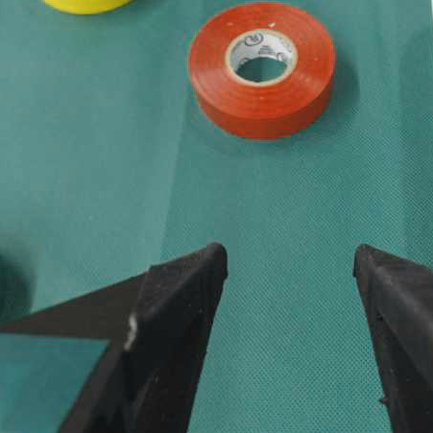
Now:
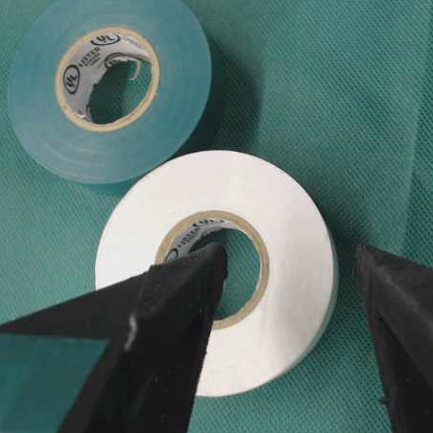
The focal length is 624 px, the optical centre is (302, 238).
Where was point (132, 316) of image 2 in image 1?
on the gripper
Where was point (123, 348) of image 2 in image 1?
on the gripper
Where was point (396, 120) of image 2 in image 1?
hidden
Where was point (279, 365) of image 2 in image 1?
out of view
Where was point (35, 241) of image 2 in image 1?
out of view
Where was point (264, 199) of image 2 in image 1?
hidden
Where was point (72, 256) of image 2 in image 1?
out of view
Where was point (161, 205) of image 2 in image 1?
out of view
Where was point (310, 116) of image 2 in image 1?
hidden
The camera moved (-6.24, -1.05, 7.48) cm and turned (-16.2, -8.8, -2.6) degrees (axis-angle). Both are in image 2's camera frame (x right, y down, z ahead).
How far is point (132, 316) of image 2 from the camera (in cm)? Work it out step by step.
Match in image 1: it moves with the camera, so can't triangulate
Depth by eye ≈ 9.6 cm
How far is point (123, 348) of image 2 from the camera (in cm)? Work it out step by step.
Match in image 1: it moves with the camera, so can't triangulate
Depth by eye ≈ 8.9 cm
